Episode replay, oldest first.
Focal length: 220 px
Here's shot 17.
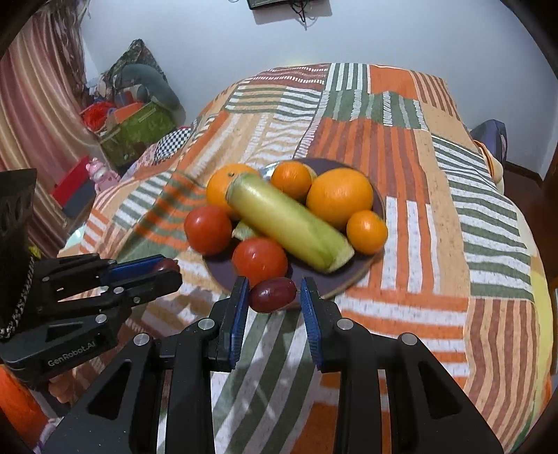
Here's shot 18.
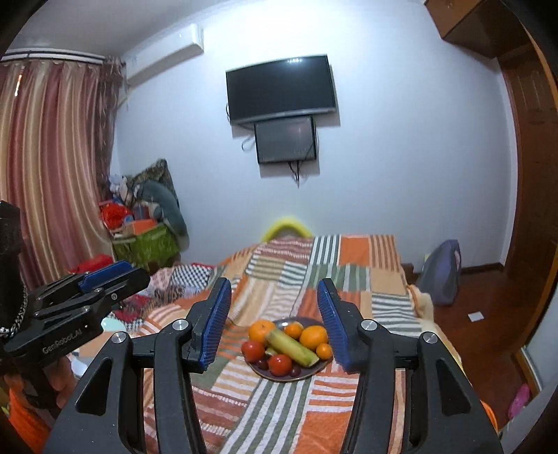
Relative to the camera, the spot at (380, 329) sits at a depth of 2.8 in.
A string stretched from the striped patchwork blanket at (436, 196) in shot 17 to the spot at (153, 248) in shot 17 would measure 14.2 in.
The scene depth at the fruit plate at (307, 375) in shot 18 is 13.2 in.
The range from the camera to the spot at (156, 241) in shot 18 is 60.1 in.
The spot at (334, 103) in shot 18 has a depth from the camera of 45.5 in.
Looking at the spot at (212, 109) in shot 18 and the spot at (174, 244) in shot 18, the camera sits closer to the spot at (212, 109) in shot 18.
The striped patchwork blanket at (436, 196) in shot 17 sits 7.6 in from the camera.
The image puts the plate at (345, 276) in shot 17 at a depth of 6.3 in.
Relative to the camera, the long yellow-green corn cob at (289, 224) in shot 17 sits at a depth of 6.5 in.
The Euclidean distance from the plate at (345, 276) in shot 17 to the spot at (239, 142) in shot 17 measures 12.1 in.
